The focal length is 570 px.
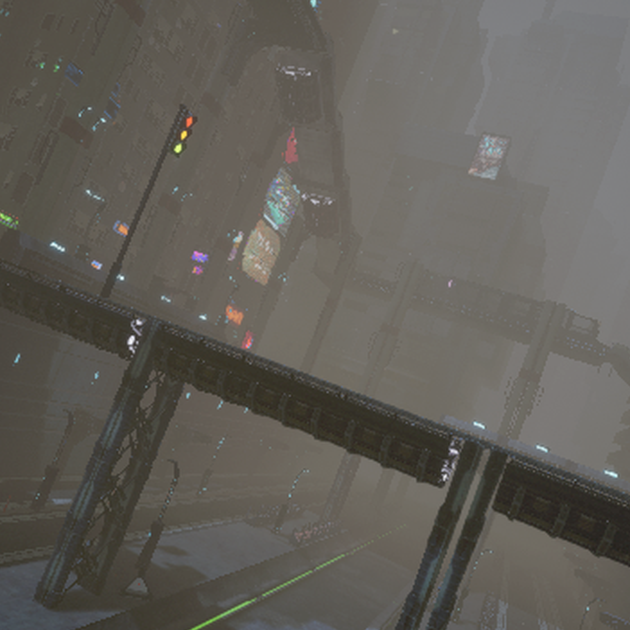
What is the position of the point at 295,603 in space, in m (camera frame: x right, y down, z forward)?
(-1.21, 18.17, 34.40)

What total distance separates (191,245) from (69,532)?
42.1 metres

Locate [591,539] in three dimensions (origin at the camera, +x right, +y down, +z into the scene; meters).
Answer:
(8.39, 6.86, 16.55)

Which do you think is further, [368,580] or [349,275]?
[349,275]

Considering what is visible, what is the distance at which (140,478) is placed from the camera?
24958mm

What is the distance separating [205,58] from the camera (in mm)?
57346

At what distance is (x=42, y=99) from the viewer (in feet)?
141

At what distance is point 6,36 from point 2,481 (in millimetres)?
31016

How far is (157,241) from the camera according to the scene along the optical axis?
47946 mm

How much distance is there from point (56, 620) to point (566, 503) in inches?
750

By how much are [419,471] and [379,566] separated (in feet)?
122

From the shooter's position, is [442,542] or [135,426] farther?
[135,426]

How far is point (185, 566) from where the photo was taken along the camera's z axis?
31220 mm

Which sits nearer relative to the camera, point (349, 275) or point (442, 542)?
point (442, 542)

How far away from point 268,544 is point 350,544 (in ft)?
44.2

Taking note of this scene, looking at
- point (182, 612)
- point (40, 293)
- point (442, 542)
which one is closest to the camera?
point (442, 542)

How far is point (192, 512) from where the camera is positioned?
42.1 metres

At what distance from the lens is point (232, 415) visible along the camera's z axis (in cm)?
5885

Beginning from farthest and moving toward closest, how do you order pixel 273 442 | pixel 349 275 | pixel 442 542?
pixel 349 275 > pixel 273 442 > pixel 442 542

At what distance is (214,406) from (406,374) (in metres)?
32.2

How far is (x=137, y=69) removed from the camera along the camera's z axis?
166 feet

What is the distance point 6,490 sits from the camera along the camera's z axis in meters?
32.9

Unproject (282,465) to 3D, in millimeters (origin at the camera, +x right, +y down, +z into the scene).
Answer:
(-4216, 20446, 75157)
